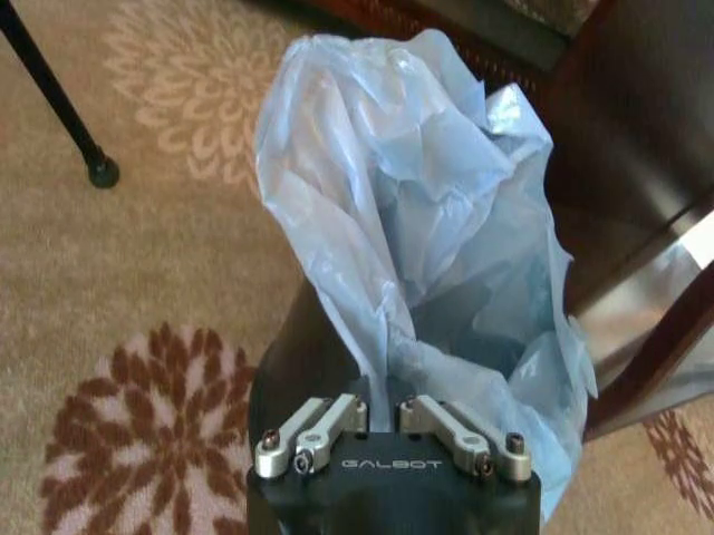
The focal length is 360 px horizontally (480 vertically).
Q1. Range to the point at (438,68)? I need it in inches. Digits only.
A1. 12.4

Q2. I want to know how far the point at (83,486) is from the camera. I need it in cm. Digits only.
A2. 32.4

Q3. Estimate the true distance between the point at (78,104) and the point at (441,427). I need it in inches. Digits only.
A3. 23.5

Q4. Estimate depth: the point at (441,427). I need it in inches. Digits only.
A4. 5.6

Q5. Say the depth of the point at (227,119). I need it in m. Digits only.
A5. 0.621

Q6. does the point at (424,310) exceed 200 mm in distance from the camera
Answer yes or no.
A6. yes

